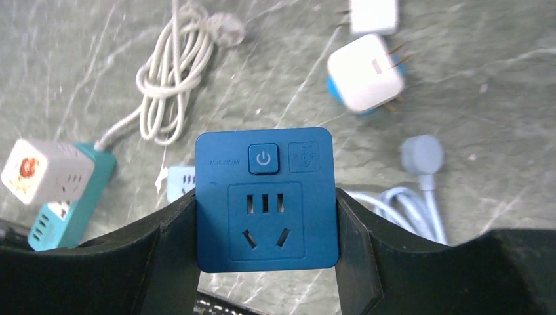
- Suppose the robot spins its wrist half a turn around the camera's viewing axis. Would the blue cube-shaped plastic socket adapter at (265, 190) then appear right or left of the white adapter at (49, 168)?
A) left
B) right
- A)
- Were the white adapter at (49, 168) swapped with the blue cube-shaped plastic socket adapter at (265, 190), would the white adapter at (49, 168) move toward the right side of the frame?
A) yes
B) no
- A)
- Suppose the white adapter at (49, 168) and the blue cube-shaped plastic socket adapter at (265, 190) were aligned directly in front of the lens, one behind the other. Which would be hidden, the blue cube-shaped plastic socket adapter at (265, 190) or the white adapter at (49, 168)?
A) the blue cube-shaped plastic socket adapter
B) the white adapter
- B)
